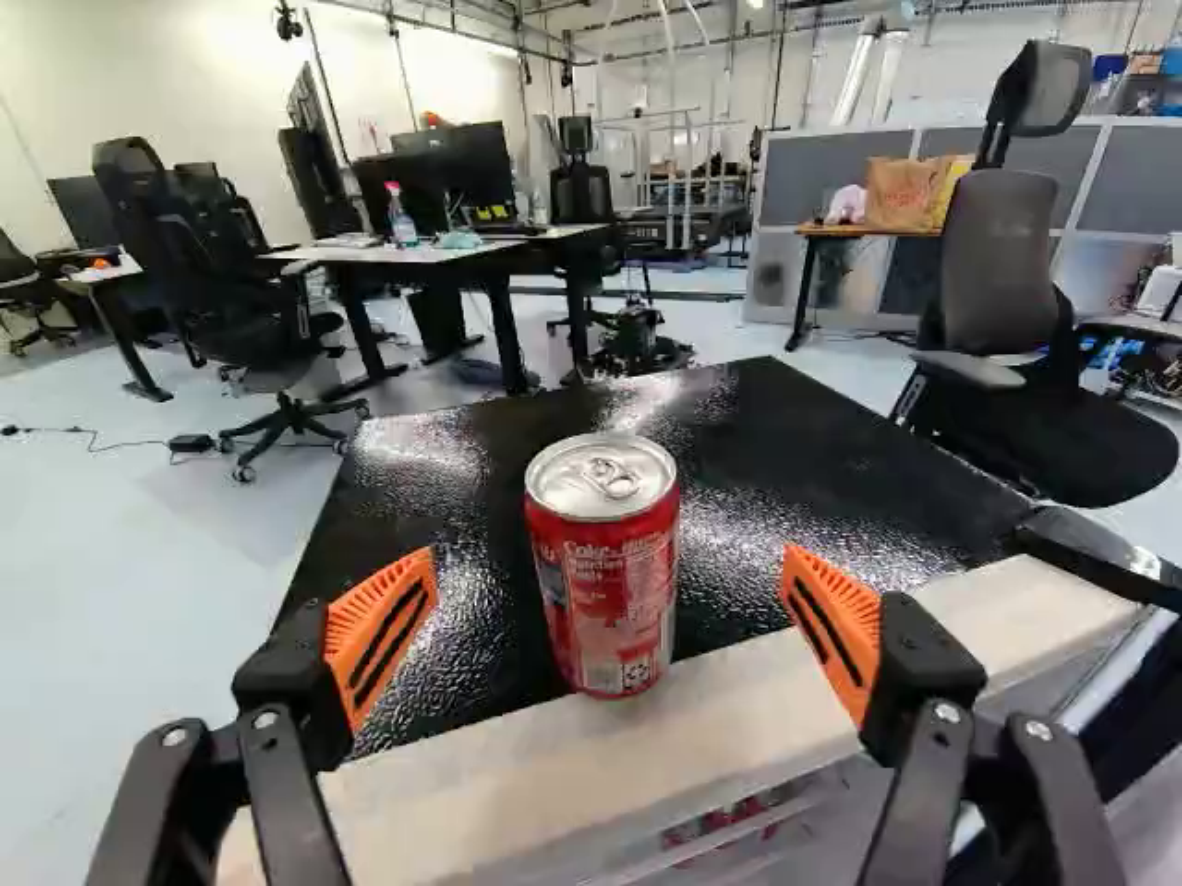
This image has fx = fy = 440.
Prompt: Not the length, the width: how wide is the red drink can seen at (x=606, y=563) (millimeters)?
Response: roughly 52 millimeters

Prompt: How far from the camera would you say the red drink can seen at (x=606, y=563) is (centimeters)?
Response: roughly 14.8 centimeters

